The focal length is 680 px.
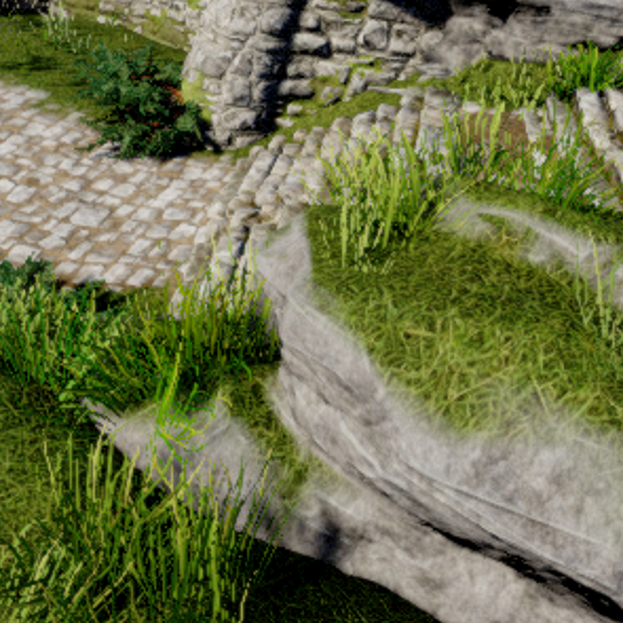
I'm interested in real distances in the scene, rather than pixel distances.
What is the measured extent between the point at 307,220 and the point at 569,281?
1.76 metres

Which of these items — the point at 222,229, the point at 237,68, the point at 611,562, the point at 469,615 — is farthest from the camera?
the point at 237,68

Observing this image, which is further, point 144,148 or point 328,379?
point 144,148

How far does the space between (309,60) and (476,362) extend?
28.1ft

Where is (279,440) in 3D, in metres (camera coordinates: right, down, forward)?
(-0.18, 0.67, 3.94)

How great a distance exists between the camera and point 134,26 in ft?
50.0

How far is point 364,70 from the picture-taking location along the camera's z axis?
10586 mm

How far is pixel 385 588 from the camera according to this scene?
12.8ft

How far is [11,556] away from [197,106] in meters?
8.36

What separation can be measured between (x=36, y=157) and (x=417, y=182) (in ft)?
24.6

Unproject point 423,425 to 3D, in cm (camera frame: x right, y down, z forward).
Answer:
(50, 47, 315)

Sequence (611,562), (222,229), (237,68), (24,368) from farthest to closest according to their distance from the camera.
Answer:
(237,68) > (222,229) > (24,368) > (611,562)

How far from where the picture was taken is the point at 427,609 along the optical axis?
3.83 metres

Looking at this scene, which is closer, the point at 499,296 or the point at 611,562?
the point at 611,562

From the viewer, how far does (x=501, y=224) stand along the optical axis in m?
4.03

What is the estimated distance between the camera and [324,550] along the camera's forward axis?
3947 mm

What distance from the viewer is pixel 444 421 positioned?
312 centimetres

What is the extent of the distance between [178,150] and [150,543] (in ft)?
26.9

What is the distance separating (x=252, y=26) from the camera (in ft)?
32.5

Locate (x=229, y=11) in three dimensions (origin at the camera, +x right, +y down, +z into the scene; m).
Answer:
(-1.30, -4.72, 9.92)

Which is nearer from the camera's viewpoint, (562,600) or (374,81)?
(562,600)

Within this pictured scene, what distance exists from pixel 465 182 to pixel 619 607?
2.57 meters

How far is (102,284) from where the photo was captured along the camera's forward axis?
7863 millimetres
